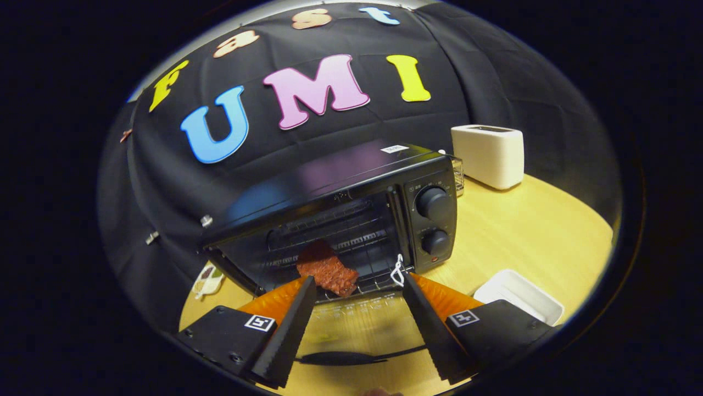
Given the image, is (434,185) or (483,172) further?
(483,172)

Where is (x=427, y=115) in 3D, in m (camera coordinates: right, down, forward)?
(0.311, -0.454, 0.656)

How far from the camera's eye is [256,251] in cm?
28.0

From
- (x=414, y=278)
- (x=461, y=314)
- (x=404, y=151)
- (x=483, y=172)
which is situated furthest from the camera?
(x=483, y=172)

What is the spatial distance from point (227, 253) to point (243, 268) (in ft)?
0.140

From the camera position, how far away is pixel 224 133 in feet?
1.661

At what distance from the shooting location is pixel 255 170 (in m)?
0.604

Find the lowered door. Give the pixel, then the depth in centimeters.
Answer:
(351, 324), 19.5 centimeters

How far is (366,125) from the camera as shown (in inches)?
24.70

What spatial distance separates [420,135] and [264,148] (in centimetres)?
64.1

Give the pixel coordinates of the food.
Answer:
(328, 270)

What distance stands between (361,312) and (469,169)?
1.628 ft

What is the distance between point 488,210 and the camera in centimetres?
31.5

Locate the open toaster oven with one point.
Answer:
(341, 220)

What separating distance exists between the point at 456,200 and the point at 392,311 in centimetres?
18.2

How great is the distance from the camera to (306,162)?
2.107 ft

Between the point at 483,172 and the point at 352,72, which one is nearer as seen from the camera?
the point at 483,172

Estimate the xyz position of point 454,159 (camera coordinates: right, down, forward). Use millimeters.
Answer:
(245, -132, 391)

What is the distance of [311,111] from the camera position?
56.5cm

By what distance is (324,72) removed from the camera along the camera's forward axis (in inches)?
19.52
